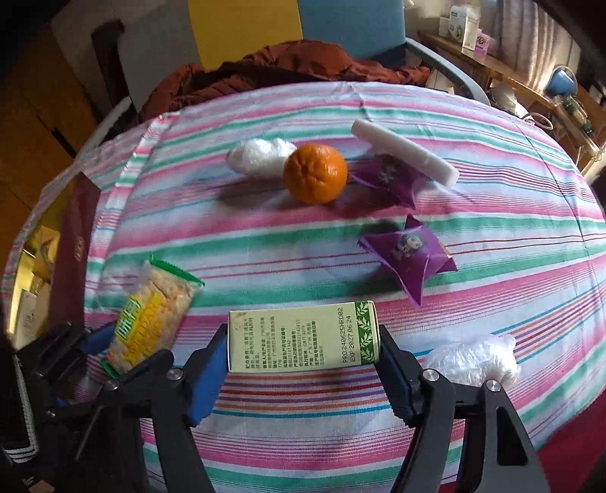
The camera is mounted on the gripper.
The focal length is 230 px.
**nearer the camera? the spot at (282, 200) or the spot at (428, 336)
Return JSON.**
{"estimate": "spot at (428, 336)"}

**nearer the camera? the spot at (211, 135) or the spot at (398, 185)
Return JSON.**
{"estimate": "spot at (398, 185)"}

**nearer the camera? the spot at (185, 239) or the spot at (388, 193)
Return JSON.**
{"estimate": "spot at (388, 193)"}

**Next, the distance between the spot at (255, 283) and the spot at (428, 336). Answer in cm. Return JSON.**
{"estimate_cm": 12.8}

**What is the direct line distance between the spot at (398, 185) and the spot at (388, 193) (cm)? Return JSON.**
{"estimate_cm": 1.1}

**how far away is the spot at (255, 283) from the camera in this shot
Answer in cm. Return JSON.**
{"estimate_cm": 16.7}

**Roughly how far is the spot at (211, 135) from the spot at (282, 200) in the actual scene (cm)? Return JSON.**
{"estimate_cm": 16.3}

